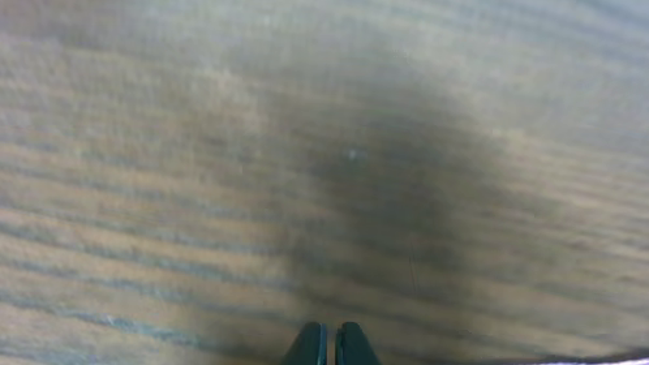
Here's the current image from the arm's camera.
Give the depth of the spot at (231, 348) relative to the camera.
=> 12.7 centimeters
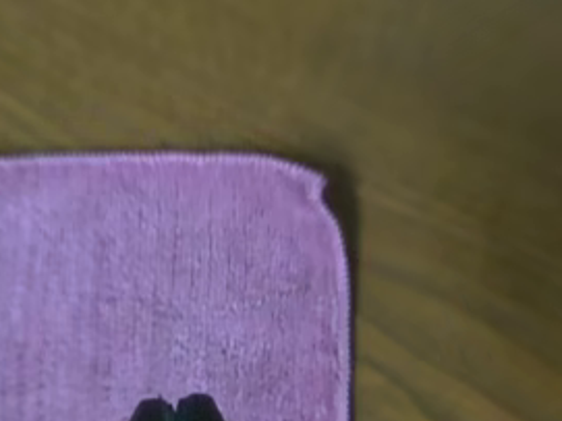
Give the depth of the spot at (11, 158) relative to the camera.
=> 29.0 centimeters
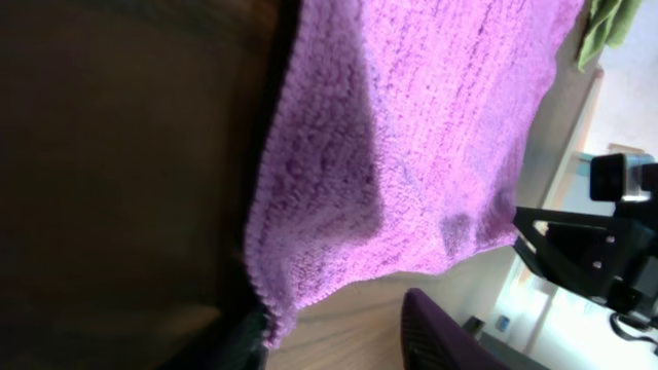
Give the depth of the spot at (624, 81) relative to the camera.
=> 111.4 centimeters
